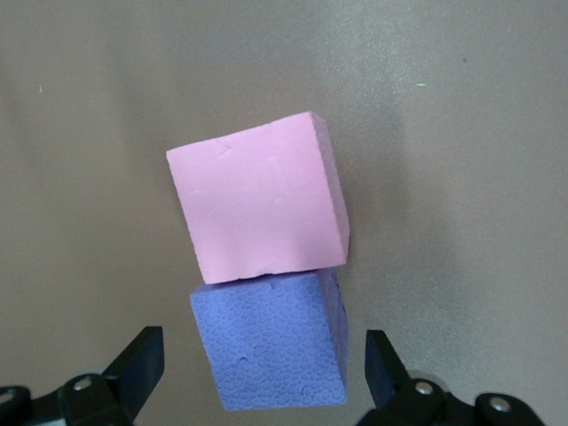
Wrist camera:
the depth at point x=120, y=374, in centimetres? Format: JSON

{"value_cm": 11.5}

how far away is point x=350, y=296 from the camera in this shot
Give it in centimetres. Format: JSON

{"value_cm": 19.9}

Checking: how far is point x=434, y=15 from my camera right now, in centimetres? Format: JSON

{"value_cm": 16.2}

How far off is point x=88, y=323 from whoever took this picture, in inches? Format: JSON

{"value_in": 9.6}

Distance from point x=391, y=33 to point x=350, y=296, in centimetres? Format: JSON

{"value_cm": 14.1}

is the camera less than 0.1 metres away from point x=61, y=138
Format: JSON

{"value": false}

